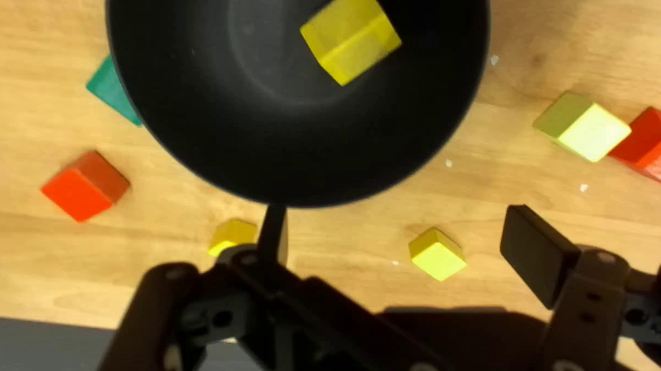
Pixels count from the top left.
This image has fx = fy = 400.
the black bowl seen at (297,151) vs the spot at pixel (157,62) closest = spot at pixel (157,62)
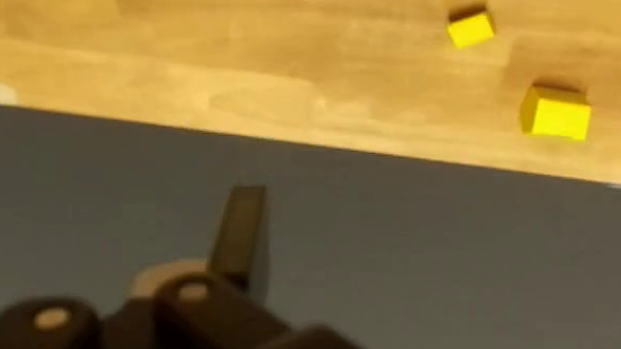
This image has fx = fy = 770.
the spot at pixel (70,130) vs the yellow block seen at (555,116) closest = yellow block seen at (555,116)
